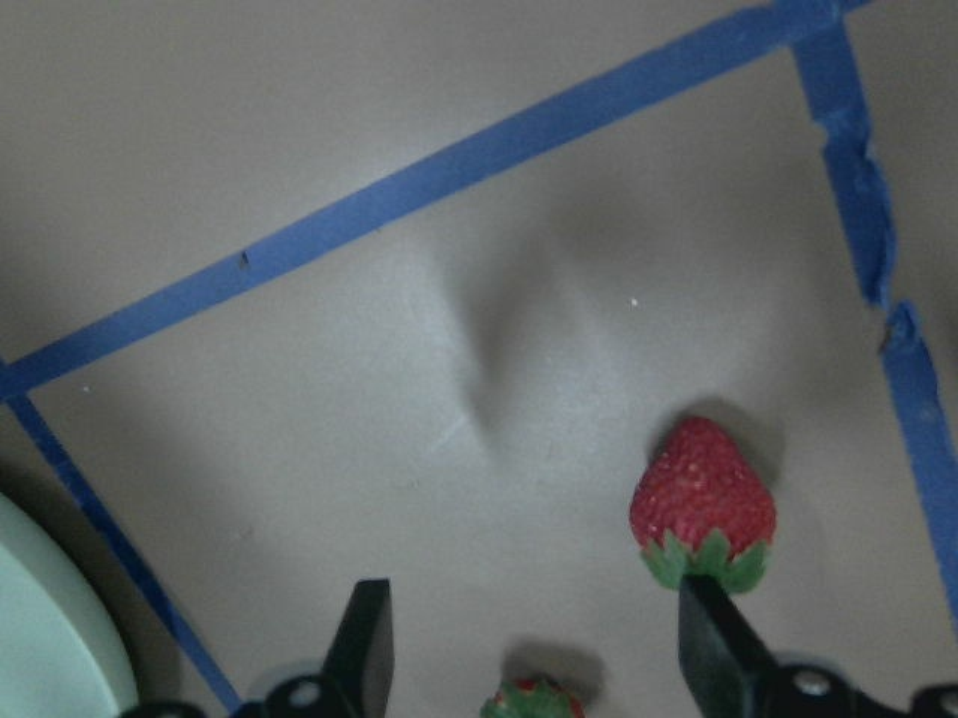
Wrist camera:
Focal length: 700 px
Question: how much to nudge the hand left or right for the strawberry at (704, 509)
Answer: It comes to 3.6 cm to the right.

